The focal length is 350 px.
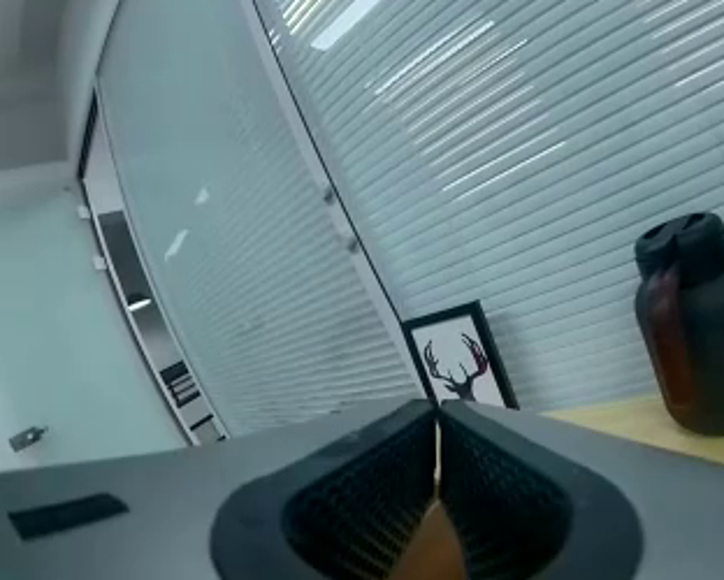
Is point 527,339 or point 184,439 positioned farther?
point 184,439

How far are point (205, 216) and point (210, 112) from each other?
0.279 meters

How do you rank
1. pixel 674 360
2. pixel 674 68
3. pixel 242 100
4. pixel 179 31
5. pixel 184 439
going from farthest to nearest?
pixel 184 439 > pixel 179 31 > pixel 242 100 > pixel 674 68 > pixel 674 360

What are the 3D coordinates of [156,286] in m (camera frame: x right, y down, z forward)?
(-0.823, 0.005, 1.377)

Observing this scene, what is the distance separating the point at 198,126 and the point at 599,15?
924mm

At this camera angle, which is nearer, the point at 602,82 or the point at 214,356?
the point at 602,82

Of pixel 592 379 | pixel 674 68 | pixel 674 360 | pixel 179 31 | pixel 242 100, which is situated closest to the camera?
pixel 674 360

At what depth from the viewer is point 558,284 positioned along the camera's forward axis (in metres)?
0.437

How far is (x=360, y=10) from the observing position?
0.468 m

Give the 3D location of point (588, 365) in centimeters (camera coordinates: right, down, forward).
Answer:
(32.4, 12.3, 44.8)

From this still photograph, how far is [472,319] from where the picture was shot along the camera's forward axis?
492 millimetres

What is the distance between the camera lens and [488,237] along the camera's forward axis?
47.9 cm

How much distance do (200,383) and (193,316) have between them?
344mm

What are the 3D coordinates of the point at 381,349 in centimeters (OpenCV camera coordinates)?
(3.6, 11.5, 68.9)

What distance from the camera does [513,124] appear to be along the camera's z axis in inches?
15.59

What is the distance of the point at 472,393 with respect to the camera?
52.6 cm

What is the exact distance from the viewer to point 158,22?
0.870m

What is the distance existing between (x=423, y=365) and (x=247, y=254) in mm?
524

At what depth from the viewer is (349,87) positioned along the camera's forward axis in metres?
0.534

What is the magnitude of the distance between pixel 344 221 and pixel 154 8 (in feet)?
3.440

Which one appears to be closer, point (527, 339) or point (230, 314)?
point (527, 339)

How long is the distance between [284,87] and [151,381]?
2098mm

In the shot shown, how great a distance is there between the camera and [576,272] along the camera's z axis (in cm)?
41.5
